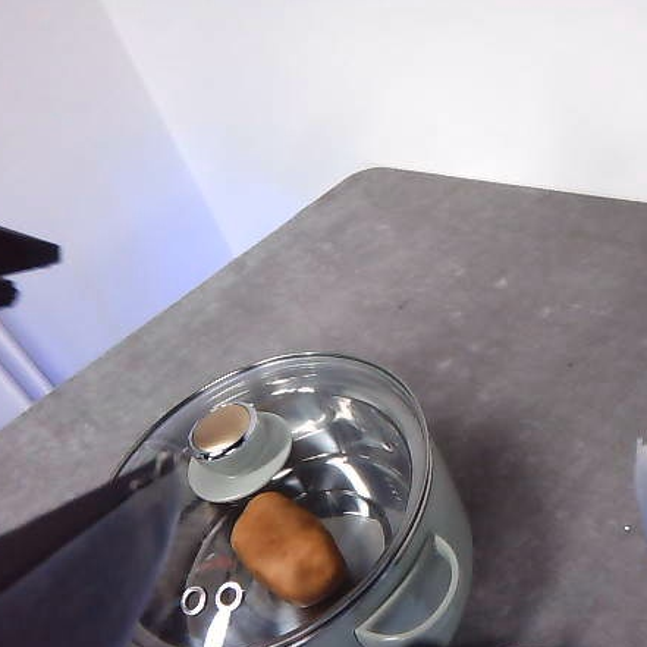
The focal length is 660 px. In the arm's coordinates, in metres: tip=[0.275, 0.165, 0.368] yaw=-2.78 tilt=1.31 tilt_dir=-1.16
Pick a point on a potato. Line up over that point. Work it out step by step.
Potato: at (288, 547)
Where the gripper would land: below the image
Gap right in the image ~ -0.136 m
Gap up in the image ~ 0.186 m
Image right, in the arm's axes = (cos(yaw), sin(yaw)) = (cos(-2.78), sin(-2.78)) = (-0.935, -0.354)
Image up, in the arm's axes = (-sin(yaw), cos(yaw)) = (0.354, -0.935)
Move = gap right * image right + gap up * image up = -0.136 * (-0.935, -0.354) + 0.186 * (0.354, -0.935) = (0.193, -0.126) m
New position = tip + move = (0.275, 0.165) + (0.193, -0.126) = (0.468, 0.039) m
Distance to move = sqrt(0.193**2 + (-0.126)**2) = 0.230 m
Already lined up (within 0.02 m)? 0.230 >= 0.02, so no
